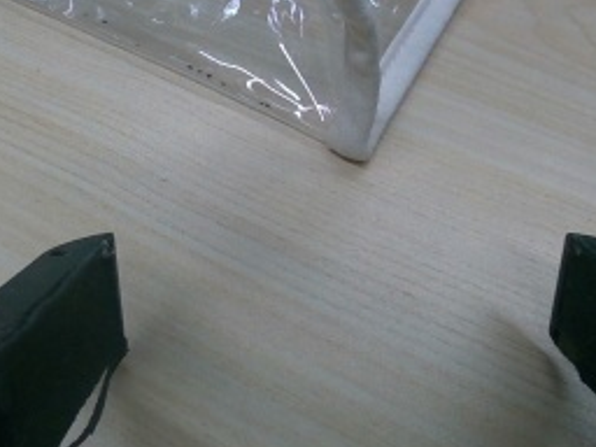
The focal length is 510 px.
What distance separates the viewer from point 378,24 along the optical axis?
15.0cm

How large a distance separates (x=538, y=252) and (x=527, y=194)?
0.016m

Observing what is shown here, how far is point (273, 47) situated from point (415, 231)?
69mm

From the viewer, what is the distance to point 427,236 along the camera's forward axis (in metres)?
0.117

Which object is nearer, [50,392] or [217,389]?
[50,392]

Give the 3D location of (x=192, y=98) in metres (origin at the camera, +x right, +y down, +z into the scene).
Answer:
(-0.029, -0.034, 0.136)

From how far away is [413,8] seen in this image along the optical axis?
0.154m

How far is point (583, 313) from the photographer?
0.079m

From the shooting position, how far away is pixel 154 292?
0.110m

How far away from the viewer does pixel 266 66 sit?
142 millimetres

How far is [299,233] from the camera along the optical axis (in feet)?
0.383

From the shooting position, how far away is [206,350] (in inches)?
4.08

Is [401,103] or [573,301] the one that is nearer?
[573,301]

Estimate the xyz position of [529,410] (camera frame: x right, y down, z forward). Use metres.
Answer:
(0.045, 0.036, 0.098)

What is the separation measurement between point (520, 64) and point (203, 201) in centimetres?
9.7

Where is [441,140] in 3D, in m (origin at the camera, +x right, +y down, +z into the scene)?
(0.037, -0.021, 0.130)

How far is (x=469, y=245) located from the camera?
0.379ft

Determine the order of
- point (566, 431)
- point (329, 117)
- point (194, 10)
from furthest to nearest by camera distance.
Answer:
point (194, 10) → point (329, 117) → point (566, 431)

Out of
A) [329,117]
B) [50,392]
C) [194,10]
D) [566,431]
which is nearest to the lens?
[50,392]

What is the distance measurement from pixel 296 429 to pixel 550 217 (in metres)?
0.076

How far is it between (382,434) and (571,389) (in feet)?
0.127
